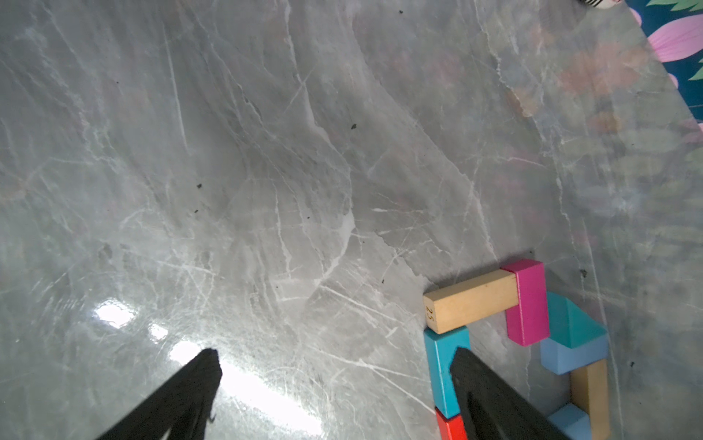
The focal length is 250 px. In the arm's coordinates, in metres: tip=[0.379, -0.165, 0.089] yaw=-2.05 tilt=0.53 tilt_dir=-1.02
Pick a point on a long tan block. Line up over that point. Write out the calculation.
Long tan block: at (467, 301)
Spot straight below the gripper: (311, 297)
Error right in the picture ≈ 0.115 m
Error up in the picture ≈ -0.008 m
Picture right, in the arm's axes = (cos(yaw), sin(yaw)) = (cos(-2.05), sin(-2.05)) = (-0.461, -0.887)
Picture up, in the arm's axes = (-sin(yaw), cos(yaw)) = (0.887, -0.461)
Move = error right · picture right + error up · picture up = 0.115 · (-0.461, -0.887) + (-0.008) · (0.887, -0.461) = (-0.060, -0.098) m
New position = tip + move = (0.379, -0.165) + (-0.060, -0.098) = (0.319, -0.263) m
Distance to move = √((-0.060)² + (-0.098)²) = 0.115 m
Lined up to begin with (within 0.02 m)? 0.115 ≥ 0.02, so no
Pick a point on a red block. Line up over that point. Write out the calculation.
Red block: at (452, 425)
Spot straight below the gripper: (311, 297)
Error right in the picture ≈ 0.108 m
Error up in the picture ≈ -0.099 m
Picture right, in the arm's axes = (cos(yaw), sin(yaw)) = (cos(-2.05), sin(-2.05)) = (-0.461, -0.887)
Picture up, in the arm's axes = (-sin(yaw), cos(yaw)) = (0.887, -0.461)
Move = error right · picture right + error up · picture up = 0.108 · (-0.461, -0.887) + (-0.099) · (0.887, -0.461) = (-0.138, -0.050) m
New position = tip + move = (0.379, -0.165) + (-0.138, -0.050) = (0.241, -0.215) m
Distance to move = √((-0.138)² + (-0.050)²) = 0.147 m
Lined up to begin with (within 0.02 m)? 0.147 ≥ 0.02, so no
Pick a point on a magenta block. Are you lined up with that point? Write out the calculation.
Magenta block: at (525, 316)
Spot straight below the gripper: (311, 297)
Error right in the picture ≈ 0.172 m
Error up in the picture ≈ -0.025 m
Picture right, in the arm's axes = (cos(yaw), sin(yaw)) = (cos(-2.05), sin(-2.05)) = (-0.461, -0.887)
Picture up, in the arm's axes = (-sin(yaw), cos(yaw)) = (0.887, -0.461)
Move = error right · picture right + error up · picture up = 0.172 · (-0.461, -0.887) + (-0.025) · (0.887, -0.461) = (-0.101, -0.141) m
New position = tip + move = (0.379, -0.165) + (-0.101, -0.141) = (0.278, -0.306) m
Distance to move = √((-0.101)² + (-0.141)²) = 0.173 m
Lined up (within 0.02 m)? 0.173 ≥ 0.02, so no
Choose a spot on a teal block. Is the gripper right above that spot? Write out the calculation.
Teal block: at (443, 344)
Spot straight below the gripper: (311, 297)
Error right in the picture ≈ 0.096 m
Error up in the picture ≈ -0.037 m
Picture right, in the arm's axes = (cos(yaw), sin(yaw)) = (cos(-2.05), sin(-2.05)) = (-0.461, -0.887)
Picture up, in the arm's axes = (-sin(yaw), cos(yaw)) = (0.887, -0.461)
Move = error right · picture right + error up · picture up = 0.096 · (-0.461, -0.887) + (-0.037) · (0.887, -0.461) = (-0.077, -0.068) m
New position = tip + move = (0.379, -0.165) + (-0.077, -0.068) = (0.302, -0.233) m
Distance to move = √((-0.077)² + (-0.068)²) = 0.103 m
Lined up (within 0.02 m)? 0.103 ≥ 0.02, so no
